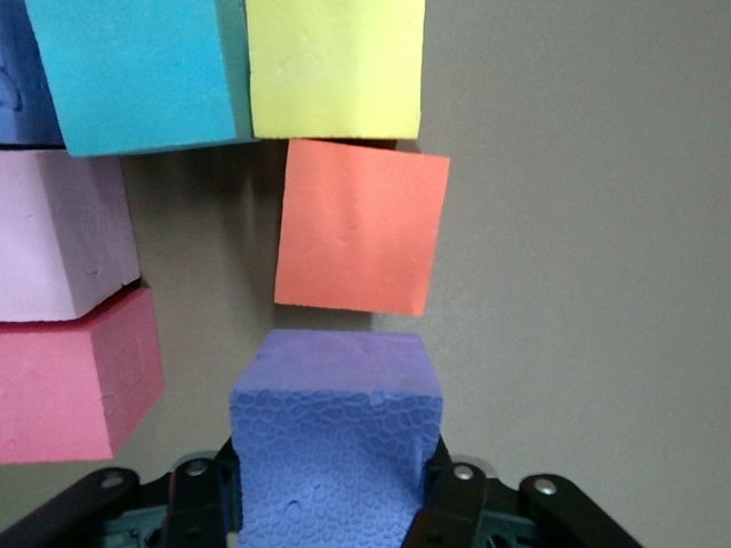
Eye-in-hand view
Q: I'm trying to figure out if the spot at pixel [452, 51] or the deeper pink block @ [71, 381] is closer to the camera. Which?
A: The deeper pink block @ [71, 381]
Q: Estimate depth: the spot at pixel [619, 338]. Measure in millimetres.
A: 251 mm
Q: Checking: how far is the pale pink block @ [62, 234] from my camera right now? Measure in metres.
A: 0.161 m
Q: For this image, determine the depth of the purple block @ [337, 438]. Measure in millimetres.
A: 124 mm
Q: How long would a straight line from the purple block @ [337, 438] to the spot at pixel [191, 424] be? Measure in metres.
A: 0.160 m
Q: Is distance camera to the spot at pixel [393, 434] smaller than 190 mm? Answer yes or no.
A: Yes
